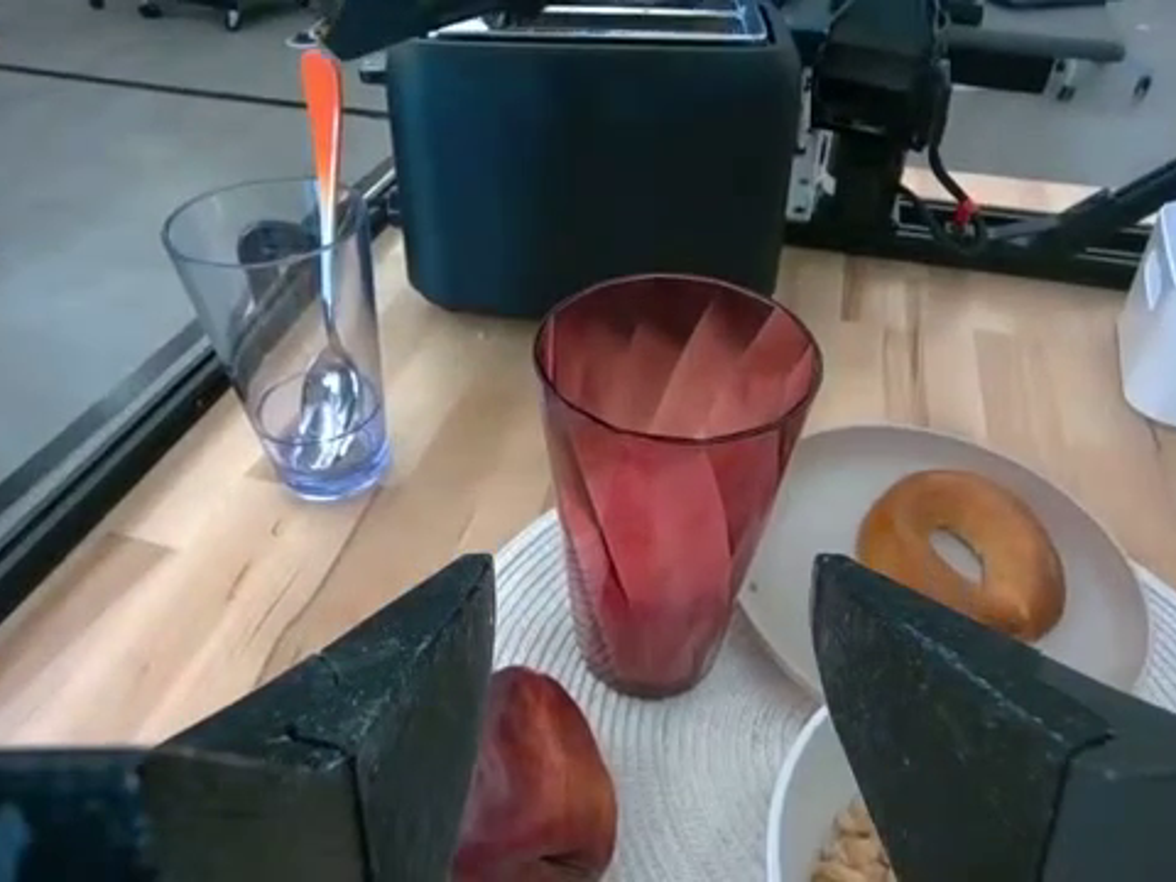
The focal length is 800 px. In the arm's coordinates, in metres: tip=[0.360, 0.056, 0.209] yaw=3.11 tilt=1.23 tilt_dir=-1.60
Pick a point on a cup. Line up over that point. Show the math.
Cup: pixel (672, 478)
Where the gripper would land: below the image
Offset right in the image ≈ 0.016 m
Offset up in the image ≈ 0.101 m
Image right, in the arm's axes = (cos(yaw), sin(yaw)) = (cos(3.11), sin(3.11)) = (-1.000, 0.032)
Image up, in the arm's axes = (-sin(yaw), cos(yaw)) = (-0.032, -1.000)
Move = offset right × image right + offset up × image up = 0.016 × (-1.000, 0.032) + 0.101 × (-0.032, -1.000) = (-0.019, -0.100) m
Goal = tip + move = (0.360, 0.056) + (-0.019, -0.100) = (0.341, -0.044) m
Length of the move = √((-0.019)² + (-0.100)²) = 0.102 m
Lined up before the move (within 0.02 m)? 0.102 ≥ 0.02, so no
